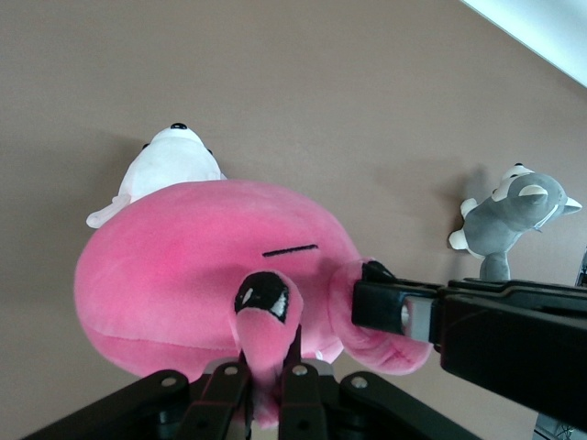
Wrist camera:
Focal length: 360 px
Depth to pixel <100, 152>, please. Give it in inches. 17.5
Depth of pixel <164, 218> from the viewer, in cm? 17.9
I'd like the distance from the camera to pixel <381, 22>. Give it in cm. 59.2
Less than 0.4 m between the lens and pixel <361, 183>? No
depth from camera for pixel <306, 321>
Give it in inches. 7.0
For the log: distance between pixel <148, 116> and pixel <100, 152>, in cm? 7.5
